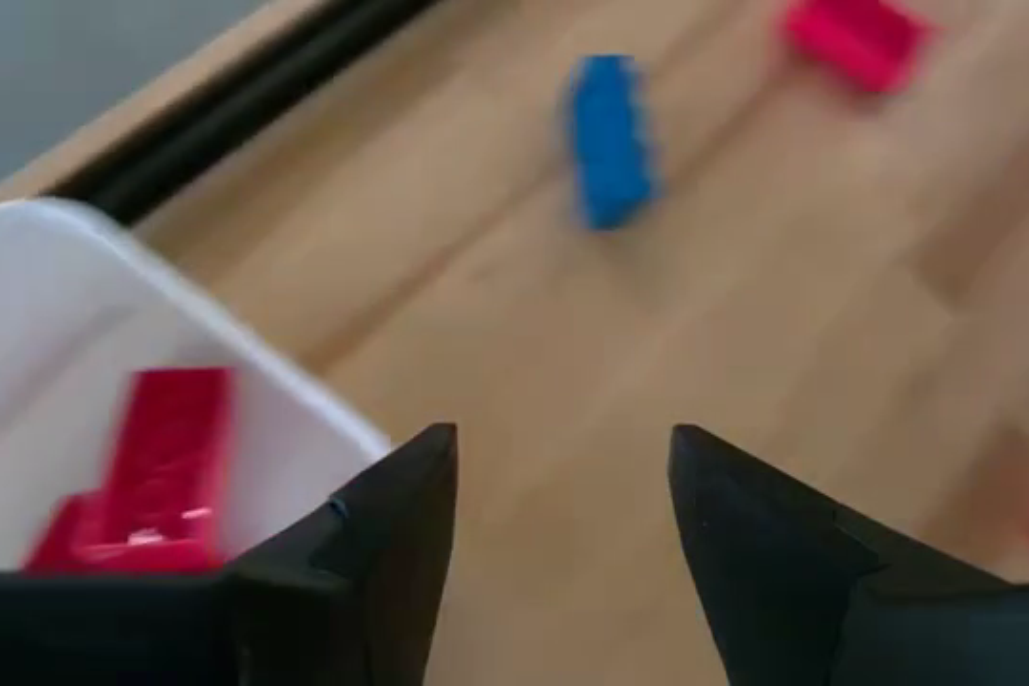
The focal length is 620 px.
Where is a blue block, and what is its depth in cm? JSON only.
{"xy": [612, 153], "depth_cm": 24.7}
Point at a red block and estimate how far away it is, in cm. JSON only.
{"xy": [858, 35], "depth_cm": 29.0}
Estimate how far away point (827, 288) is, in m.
0.287
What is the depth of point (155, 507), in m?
0.186
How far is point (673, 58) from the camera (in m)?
0.297
